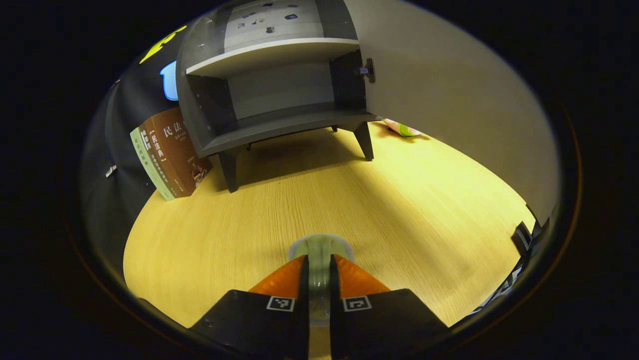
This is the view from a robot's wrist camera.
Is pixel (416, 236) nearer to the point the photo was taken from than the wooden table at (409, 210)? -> yes
